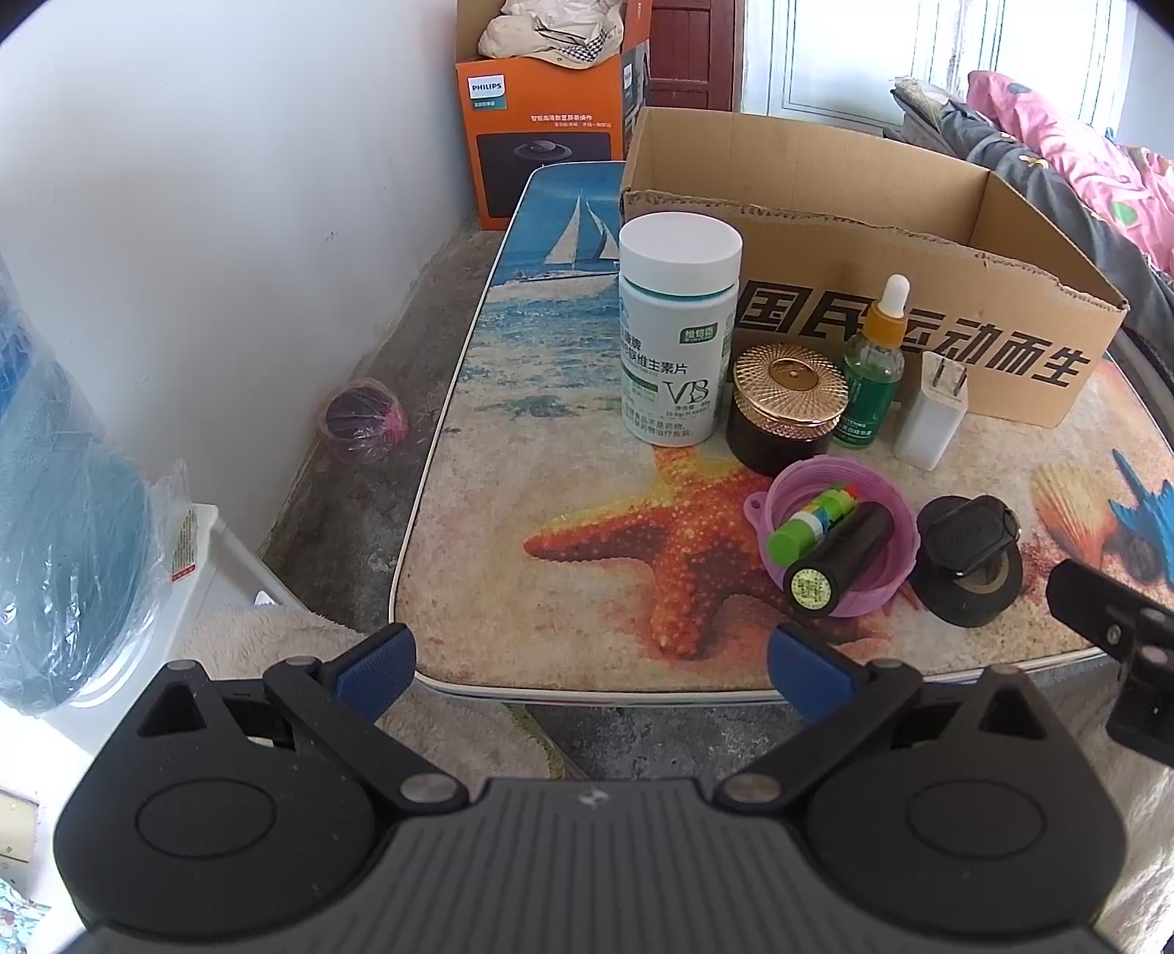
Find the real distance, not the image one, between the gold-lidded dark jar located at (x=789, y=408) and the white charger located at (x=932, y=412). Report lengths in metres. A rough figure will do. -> 0.08 metres
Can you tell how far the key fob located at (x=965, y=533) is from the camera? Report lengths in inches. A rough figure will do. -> 8 inches
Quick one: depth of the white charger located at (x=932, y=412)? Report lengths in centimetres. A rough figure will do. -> 24 centimetres
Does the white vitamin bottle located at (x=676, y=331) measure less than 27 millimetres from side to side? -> No
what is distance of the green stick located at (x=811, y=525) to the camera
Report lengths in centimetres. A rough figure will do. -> 21 centimetres
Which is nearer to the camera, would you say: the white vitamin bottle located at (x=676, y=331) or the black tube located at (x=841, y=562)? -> The black tube
